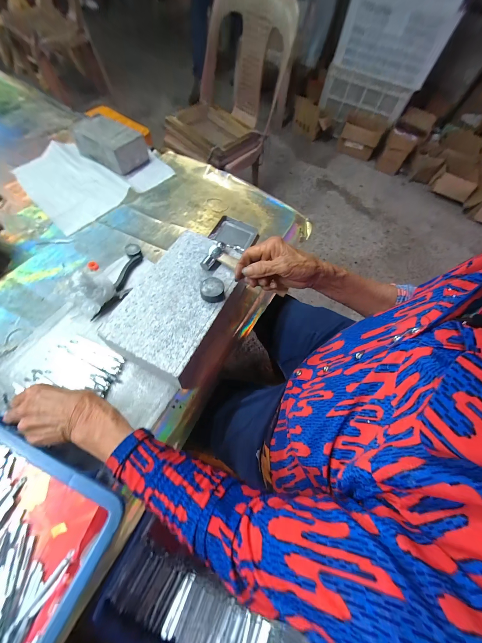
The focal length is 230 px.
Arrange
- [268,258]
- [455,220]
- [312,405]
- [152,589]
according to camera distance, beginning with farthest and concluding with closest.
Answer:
[455,220] > [152,589] > [268,258] > [312,405]

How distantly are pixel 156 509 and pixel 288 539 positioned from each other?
13.9 cm

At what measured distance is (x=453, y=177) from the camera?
63.70 inches

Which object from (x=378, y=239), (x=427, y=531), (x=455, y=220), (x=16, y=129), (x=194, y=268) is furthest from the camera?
(x=455, y=220)

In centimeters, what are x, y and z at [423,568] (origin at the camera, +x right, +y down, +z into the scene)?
(8.9, 12.1, 11.3)

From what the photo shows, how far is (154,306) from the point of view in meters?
0.36

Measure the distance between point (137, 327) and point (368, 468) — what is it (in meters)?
0.32

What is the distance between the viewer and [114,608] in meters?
0.42

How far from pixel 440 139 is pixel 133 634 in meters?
2.79

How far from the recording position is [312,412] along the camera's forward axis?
280 millimetres

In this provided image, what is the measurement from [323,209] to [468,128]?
4.594ft

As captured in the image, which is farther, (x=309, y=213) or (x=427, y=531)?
(x=309, y=213)

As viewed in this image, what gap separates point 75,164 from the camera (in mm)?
633

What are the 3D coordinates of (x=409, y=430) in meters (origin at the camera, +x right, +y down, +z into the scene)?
(0.117, 0.075, 0.159)

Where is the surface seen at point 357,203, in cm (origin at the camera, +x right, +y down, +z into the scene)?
(78.2, -79.6, 154.8)

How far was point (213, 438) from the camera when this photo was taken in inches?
16.37

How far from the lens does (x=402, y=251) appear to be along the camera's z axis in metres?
1.35

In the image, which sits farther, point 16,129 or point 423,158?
point 423,158

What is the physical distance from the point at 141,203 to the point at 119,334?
15.91 inches

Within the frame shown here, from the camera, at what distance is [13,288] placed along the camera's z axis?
1.448ft

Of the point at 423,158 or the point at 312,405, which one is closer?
the point at 312,405

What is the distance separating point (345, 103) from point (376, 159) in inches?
16.95

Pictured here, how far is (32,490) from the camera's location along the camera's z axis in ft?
0.99
